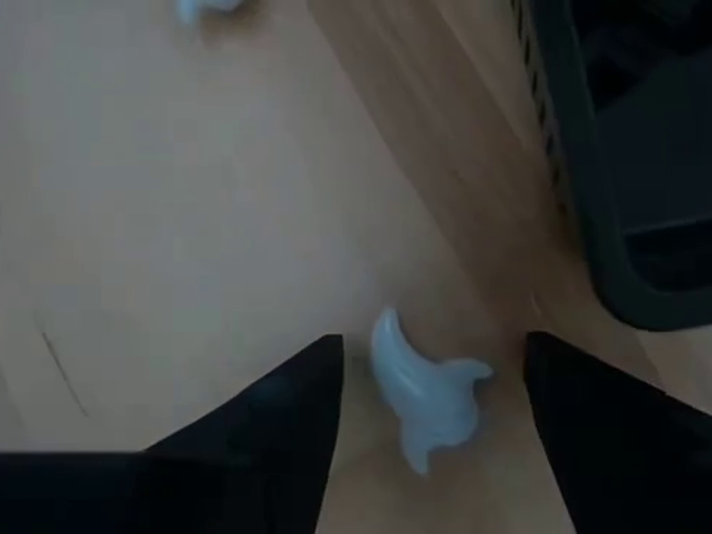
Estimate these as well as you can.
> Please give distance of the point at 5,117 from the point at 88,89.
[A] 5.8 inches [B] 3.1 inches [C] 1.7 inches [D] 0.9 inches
D
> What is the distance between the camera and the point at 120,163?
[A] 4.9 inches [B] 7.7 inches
A
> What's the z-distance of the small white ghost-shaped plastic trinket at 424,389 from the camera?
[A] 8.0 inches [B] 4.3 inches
B
